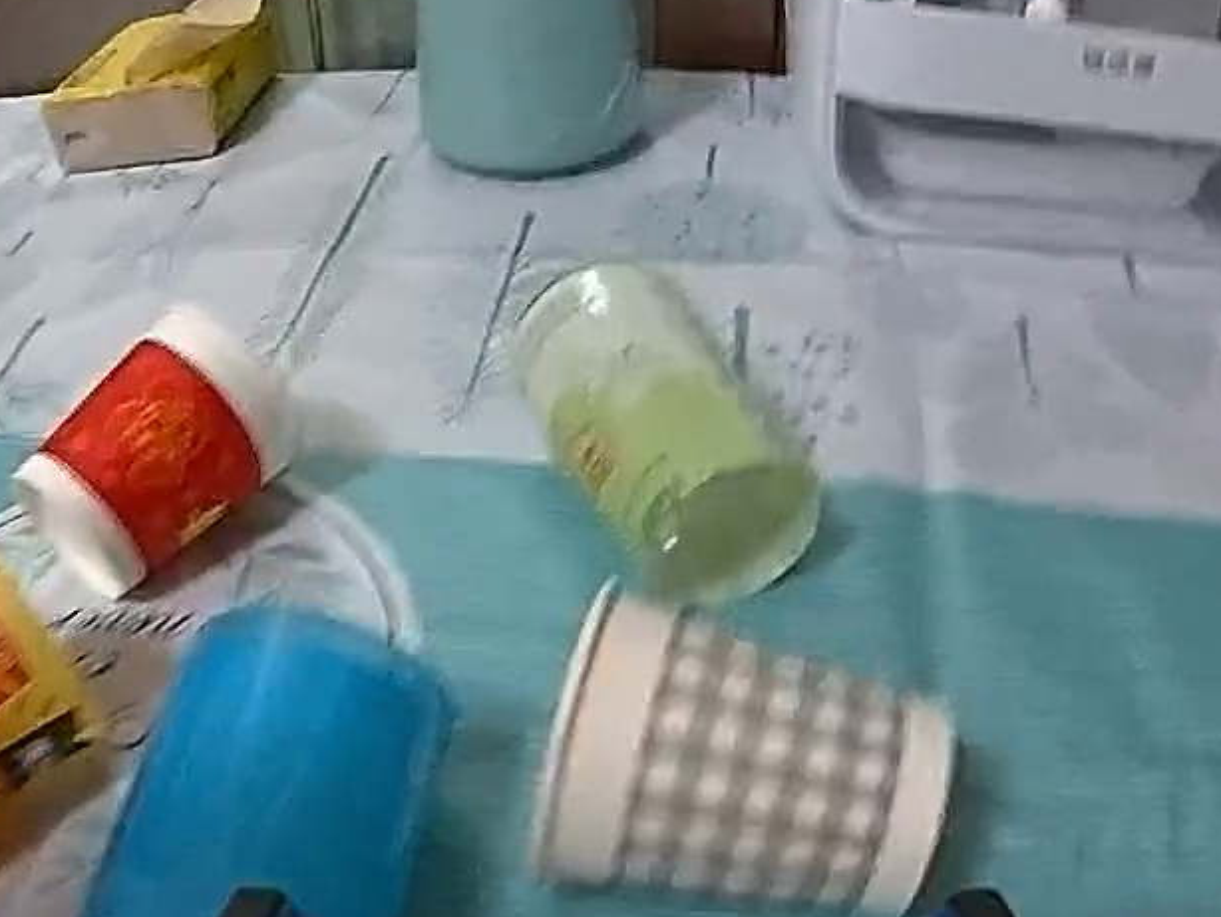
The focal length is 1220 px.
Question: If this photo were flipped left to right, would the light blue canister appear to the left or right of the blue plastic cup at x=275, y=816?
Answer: Left.

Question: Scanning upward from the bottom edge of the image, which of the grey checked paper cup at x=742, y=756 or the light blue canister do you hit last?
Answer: The light blue canister.

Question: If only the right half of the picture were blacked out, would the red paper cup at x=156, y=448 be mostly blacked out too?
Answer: No.

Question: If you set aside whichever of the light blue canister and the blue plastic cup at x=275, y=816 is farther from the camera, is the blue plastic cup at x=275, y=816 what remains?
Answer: Yes.

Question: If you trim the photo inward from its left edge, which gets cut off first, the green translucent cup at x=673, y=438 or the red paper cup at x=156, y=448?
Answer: The red paper cup.

